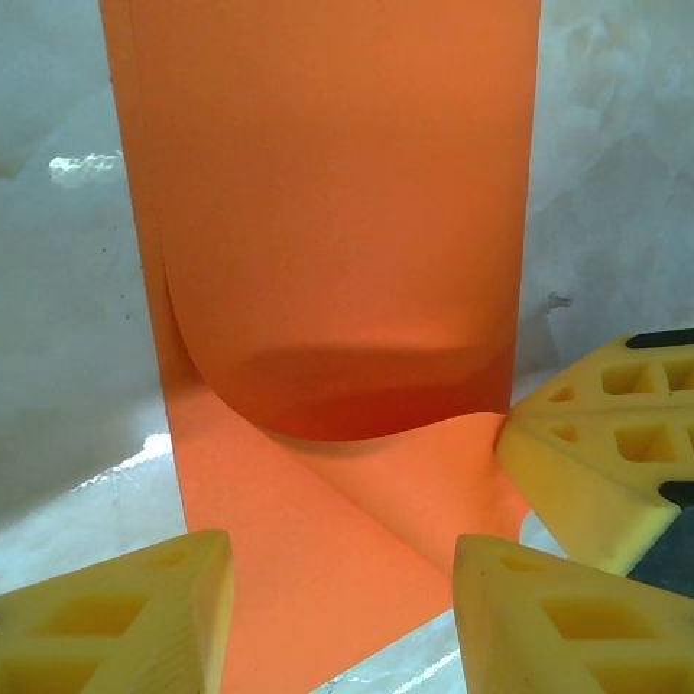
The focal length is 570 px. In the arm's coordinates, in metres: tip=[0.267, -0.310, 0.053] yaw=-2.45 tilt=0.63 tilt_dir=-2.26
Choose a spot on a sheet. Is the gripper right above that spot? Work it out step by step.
Sheet: at (321, 217)
Spot straight below the gripper: (242, 462)
Gap right in the image ~ 0.019 m
Gap up in the image ~ 0.050 m
Image right, in the arm's axes = (cos(yaw), sin(yaw)) = (cos(-2.45), sin(-2.45)) = (-0.770, -0.638)
Image up, in the arm's axes = (-sin(yaw), cos(yaw)) = (0.638, -0.770)
Move = gap right * image right + gap up * image up = 0.019 * (-0.770, -0.638) + 0.050 * (0.638, -0.770) = (0.017, -0.051) m
Goal = tip + move = (0.267, -0.310) + (0.017, -0.051) = (0.284, -0.361) m
Length of the move = sqrt(0.017**2 + (-0.051)**2) = 0.054 m
Lined up (within 0.02 m)? 0.054 >= 0.02, so no
